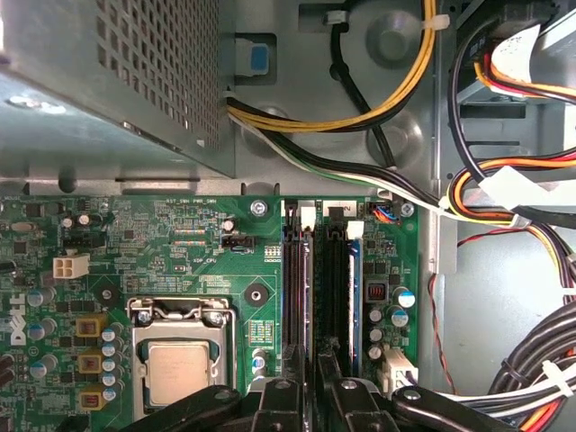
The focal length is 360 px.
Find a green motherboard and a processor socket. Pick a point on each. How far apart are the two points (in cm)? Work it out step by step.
Green motherboard: at (179, 242), depth ≈ 17.7 cm
Processor socket: at (184, 369), depth ≈ 17.3 cm
Offset in the image plane ≈ 6.2 cm
Depth offset = 17.7 − 17.3 = 0.4 cm
Straight-line distance = √(offset in the image plane² + depth offset²) = √(6.2² + 0.4²) = 6.2 cm
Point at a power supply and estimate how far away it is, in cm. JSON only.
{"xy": [108, 72], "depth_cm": 5.6}
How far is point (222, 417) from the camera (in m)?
0.09
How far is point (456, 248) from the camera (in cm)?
18.0
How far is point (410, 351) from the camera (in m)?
0.17
